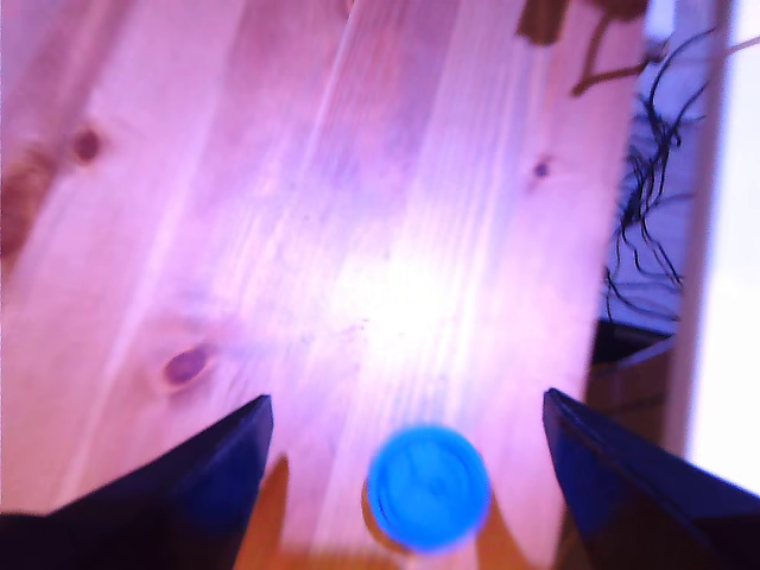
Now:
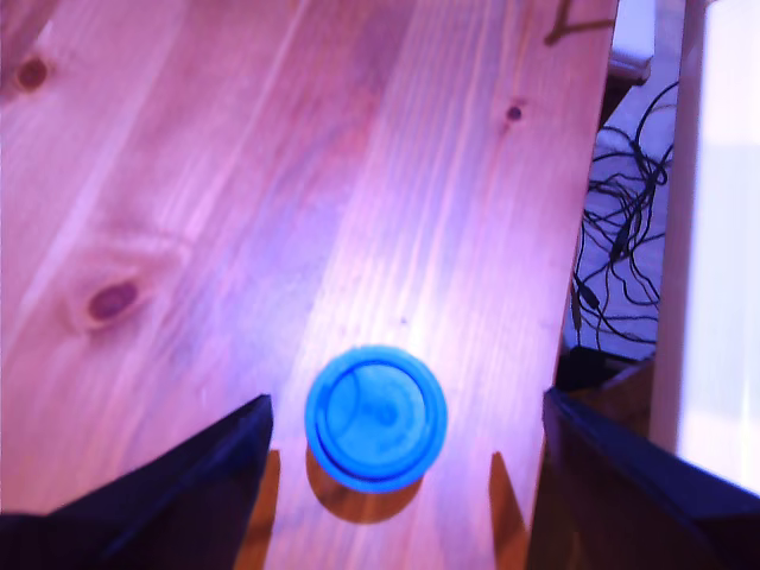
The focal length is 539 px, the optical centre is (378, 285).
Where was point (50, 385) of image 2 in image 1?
[137, 446]
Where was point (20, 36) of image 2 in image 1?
[72, 105]
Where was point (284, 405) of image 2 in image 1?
[340, 458]
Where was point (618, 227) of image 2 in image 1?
[630, 192]
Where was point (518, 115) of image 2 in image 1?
[545, 172]
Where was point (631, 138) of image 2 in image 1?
[645, 98]
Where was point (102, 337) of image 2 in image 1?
[179, 400]
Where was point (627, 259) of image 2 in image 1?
[639, 224]
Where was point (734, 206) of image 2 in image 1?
[745, 261]
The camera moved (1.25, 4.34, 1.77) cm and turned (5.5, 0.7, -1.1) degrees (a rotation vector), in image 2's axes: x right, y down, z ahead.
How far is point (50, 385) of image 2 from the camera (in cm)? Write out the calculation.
In image 1: (137, 446)
Lens distortion: small
With the camera's turn undone = (137, 446) rotated by (-5.5, -0.7, 1.1) degrees = (117, 500)
Disparity in y = 500 − 385 = 115 px
Pixels from centre = 500 − 285 = 215 px
Depth = (focal length × move down − pixels from centre × move ahead) / disparity = (539 × 4.34 − 215 × 1.77) / 115 = (2339.26 − 380.55) / 115 = 1958.71 / 115 = 17.0 cm
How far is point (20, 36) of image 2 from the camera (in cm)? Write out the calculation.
In image 1: (72, 105)
Lens distortion: small
With the camera's turn undone = (72, 105) rotated by (-5.5, -0.7, 1.1) degrees = (75, 154)
Disparity in y = 154 − 36 = 118 px
Pixels from centre = 154 − 285 = -131 px
Depth = (focal length × move down − pixels from centre × move ahead) / disparity = (539 × 4.34 − (-131) × 1.77) / 118 = (2339.26 − (-231.87)) / 118 = 2571.13 / 118 = 21.8 cm
